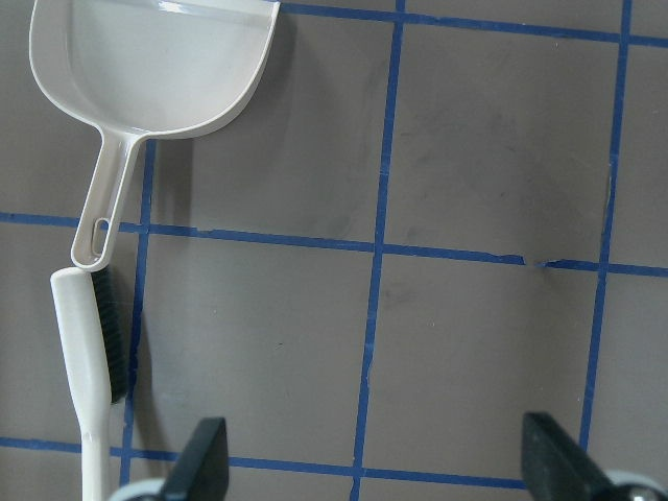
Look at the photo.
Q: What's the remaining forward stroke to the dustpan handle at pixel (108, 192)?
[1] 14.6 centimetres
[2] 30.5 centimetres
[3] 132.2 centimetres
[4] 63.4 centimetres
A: [2]
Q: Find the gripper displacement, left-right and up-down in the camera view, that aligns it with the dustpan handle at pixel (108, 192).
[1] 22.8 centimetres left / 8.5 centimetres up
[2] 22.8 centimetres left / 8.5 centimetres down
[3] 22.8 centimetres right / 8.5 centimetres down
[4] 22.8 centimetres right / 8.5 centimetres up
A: [1]
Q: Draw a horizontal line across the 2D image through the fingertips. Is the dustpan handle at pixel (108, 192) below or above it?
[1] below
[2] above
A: [2]
